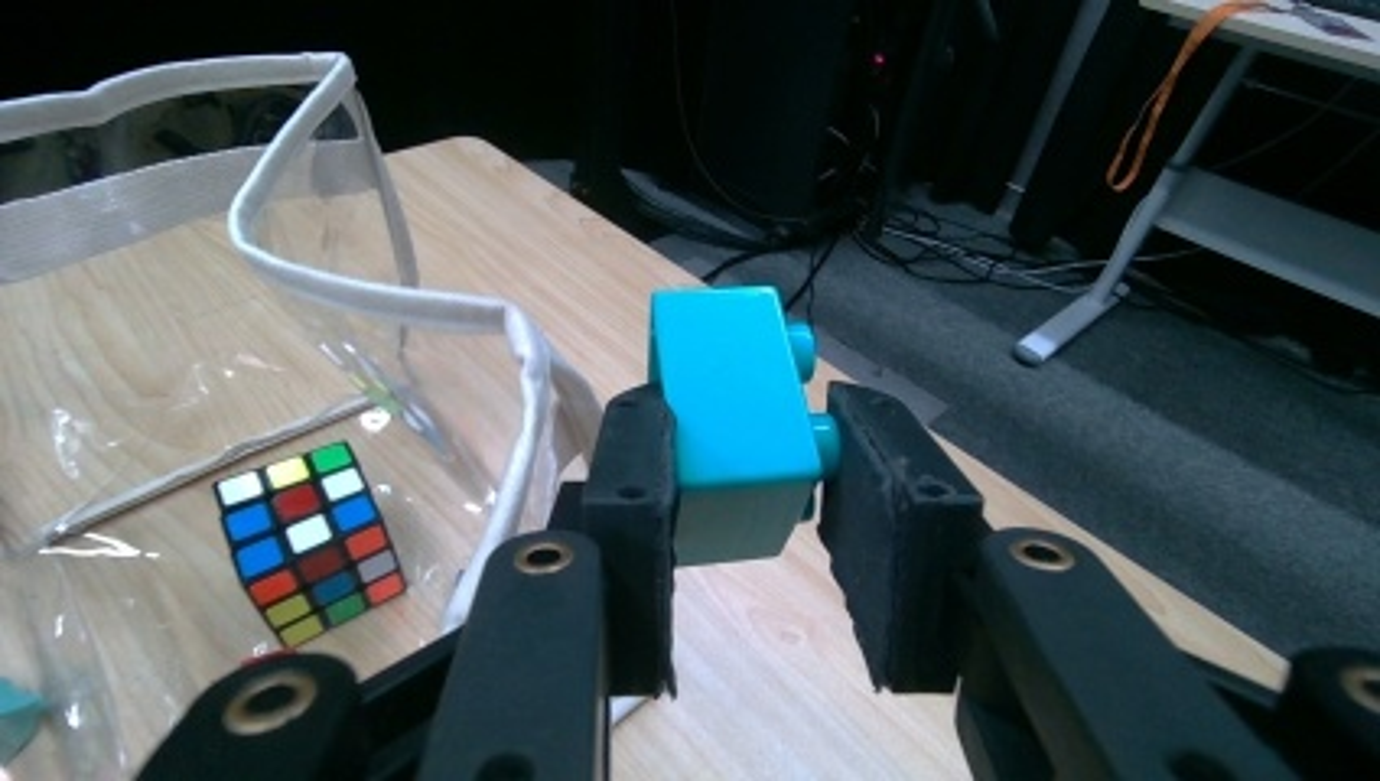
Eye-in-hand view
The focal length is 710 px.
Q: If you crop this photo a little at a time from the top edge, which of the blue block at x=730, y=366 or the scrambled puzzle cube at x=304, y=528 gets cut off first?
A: The blue block
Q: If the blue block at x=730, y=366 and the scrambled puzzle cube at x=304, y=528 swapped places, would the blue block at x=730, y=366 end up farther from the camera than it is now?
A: Yes
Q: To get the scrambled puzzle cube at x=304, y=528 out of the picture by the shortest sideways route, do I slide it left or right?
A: Left
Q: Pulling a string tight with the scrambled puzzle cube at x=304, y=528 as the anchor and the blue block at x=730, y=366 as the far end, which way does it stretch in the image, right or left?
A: Right
